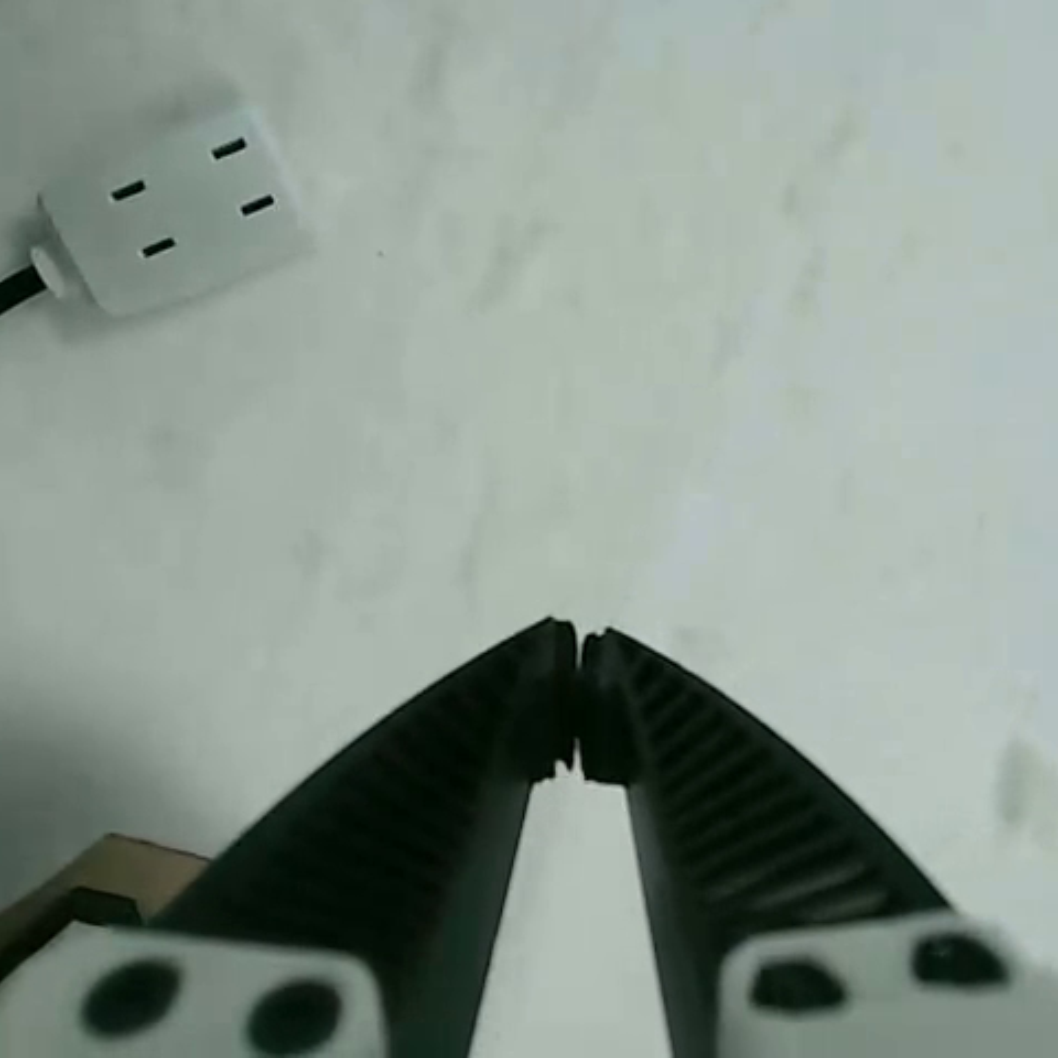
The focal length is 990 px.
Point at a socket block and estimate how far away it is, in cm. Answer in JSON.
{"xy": [175, 210], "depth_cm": 20.2}
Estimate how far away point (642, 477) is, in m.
0.25
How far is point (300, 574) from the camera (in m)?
0.24
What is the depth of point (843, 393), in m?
0.26
